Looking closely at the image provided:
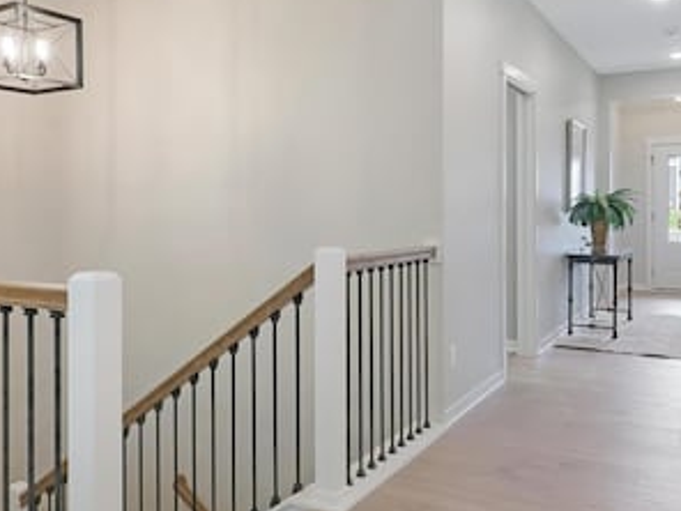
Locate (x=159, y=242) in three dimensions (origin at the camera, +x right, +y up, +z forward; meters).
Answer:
(-1.22, 0.09, 4.72)

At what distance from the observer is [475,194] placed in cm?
408

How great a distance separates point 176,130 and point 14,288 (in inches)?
113

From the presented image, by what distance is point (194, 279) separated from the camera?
15.1ft

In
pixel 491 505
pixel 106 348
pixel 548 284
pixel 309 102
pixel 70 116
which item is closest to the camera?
pixel 106 348

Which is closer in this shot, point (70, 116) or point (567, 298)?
point (70, 116)

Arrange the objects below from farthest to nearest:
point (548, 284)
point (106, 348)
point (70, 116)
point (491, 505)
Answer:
point (548, 284) > point (70, 116) > point (491, 505) > point (106, 348)

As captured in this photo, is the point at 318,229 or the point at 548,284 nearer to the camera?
the point at 318,229

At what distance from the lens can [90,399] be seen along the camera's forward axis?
5.61ft

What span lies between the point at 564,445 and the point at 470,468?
59cm

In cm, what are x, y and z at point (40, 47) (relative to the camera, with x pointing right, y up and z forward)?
(-143, 100, 327)

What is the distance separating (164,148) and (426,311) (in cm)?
211

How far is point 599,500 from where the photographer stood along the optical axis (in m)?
2.88

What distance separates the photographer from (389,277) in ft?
11.5

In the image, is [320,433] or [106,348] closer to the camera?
[106,348]

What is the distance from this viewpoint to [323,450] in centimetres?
286

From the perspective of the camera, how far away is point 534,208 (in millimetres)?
5465

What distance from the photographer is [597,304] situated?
7.91m

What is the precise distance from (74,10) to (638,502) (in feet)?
15.2

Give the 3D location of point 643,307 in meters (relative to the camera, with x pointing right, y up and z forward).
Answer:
(3.38, -0.56, 8.13)

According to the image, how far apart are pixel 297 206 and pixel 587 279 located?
13.4 ft

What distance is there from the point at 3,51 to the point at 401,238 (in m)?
2.13

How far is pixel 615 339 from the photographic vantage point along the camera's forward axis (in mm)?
6105
